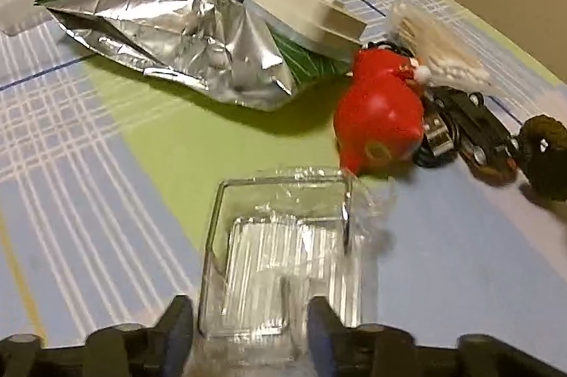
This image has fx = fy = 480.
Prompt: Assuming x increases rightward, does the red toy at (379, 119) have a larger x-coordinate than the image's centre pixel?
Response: yes

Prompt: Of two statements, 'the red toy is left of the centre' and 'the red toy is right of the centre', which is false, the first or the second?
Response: the first

